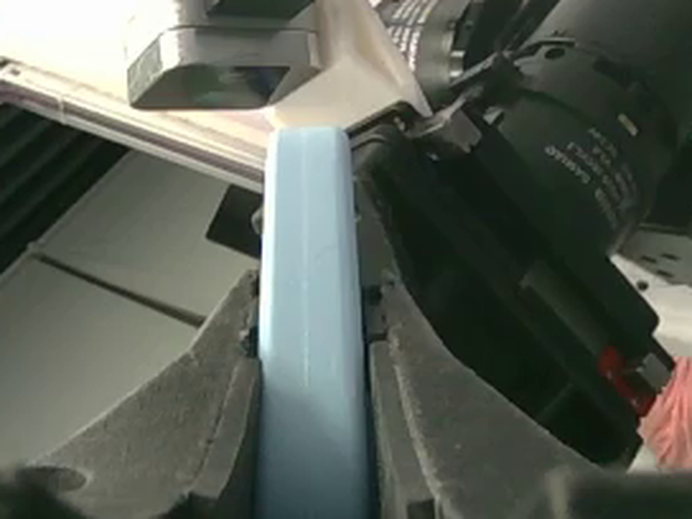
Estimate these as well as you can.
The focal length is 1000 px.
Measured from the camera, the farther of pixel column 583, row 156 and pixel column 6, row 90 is pixel column 6, row 90.
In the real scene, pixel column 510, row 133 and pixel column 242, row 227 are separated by 0.85 meters, point to point.
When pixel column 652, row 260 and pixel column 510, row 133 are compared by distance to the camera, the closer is pixel column 510, row 133.
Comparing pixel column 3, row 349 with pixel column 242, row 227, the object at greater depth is pixel column 3, row 349.
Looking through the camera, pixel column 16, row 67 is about 0.99 meters away.
